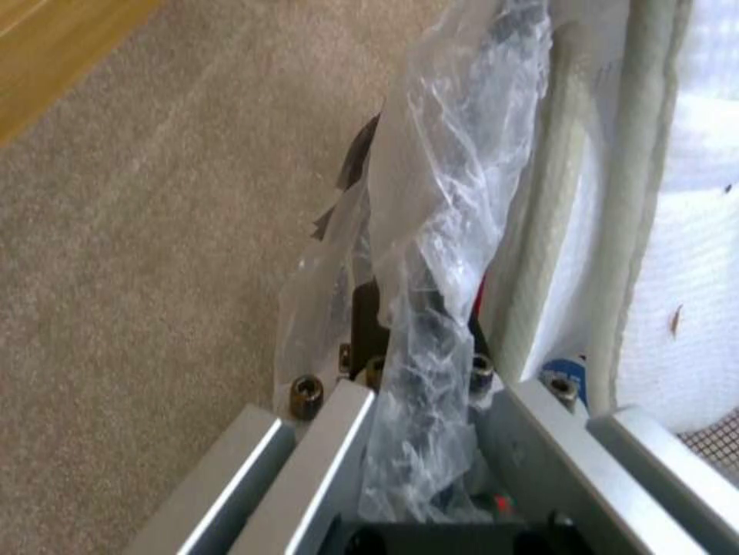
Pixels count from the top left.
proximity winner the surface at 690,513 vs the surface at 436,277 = The surface at 690,513.
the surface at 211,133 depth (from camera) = 49.5 cm.
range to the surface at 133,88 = 46.9 cm.
